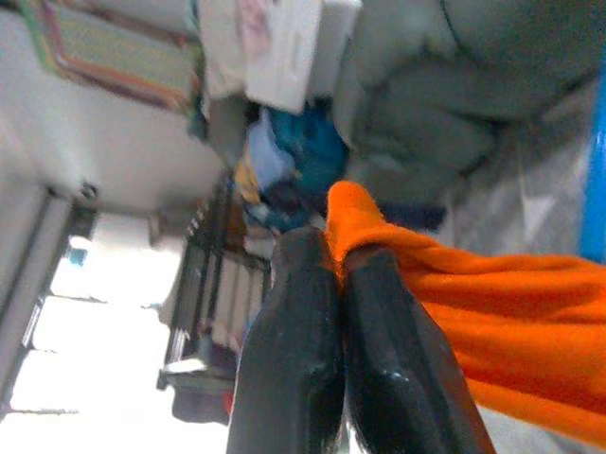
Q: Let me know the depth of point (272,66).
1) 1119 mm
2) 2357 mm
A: 1
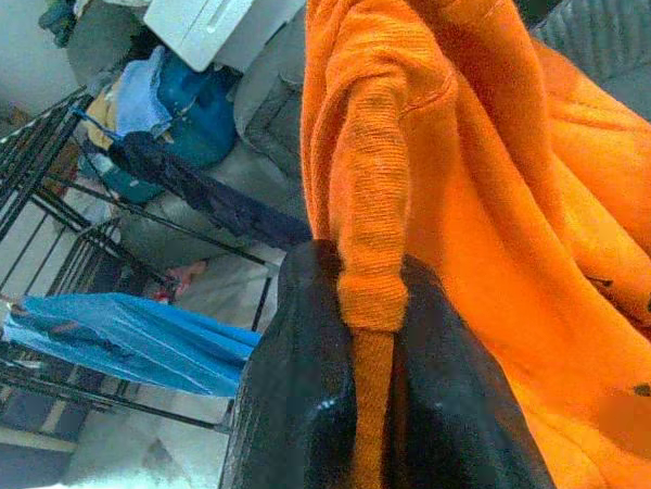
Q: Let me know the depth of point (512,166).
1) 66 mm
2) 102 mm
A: 2
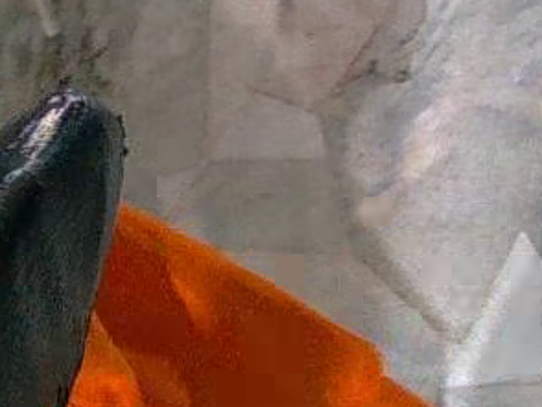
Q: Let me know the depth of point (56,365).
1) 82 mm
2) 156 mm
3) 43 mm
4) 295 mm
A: 1
